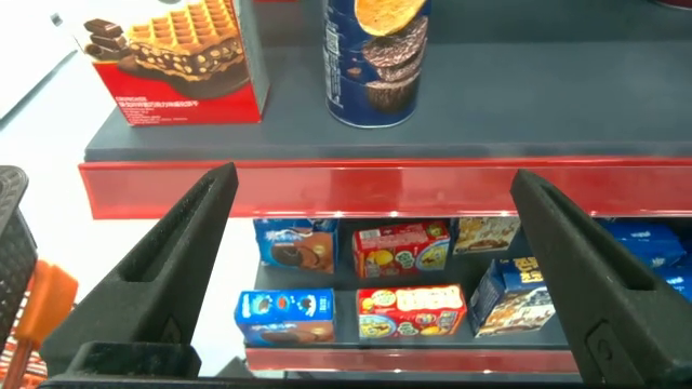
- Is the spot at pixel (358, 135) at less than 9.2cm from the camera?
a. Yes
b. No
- b
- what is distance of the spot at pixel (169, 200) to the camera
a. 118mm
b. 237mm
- b
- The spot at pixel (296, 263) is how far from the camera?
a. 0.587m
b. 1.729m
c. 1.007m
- a
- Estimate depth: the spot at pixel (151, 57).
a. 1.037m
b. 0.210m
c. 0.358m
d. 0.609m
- b
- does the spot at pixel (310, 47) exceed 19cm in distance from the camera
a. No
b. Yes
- b
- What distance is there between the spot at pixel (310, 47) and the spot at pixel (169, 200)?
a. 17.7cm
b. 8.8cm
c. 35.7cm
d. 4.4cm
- a
